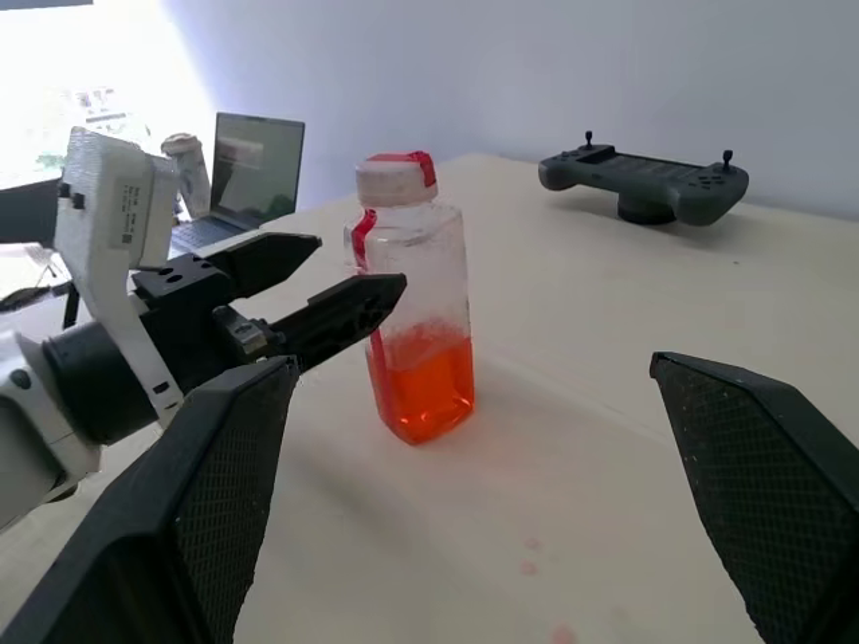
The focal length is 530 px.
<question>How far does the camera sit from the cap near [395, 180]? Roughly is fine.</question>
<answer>0.26 meters.</answer>
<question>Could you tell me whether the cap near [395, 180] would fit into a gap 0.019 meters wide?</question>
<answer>No.</answer>
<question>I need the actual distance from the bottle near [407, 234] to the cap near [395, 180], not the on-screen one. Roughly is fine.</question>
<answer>0.03 meters.</answer>
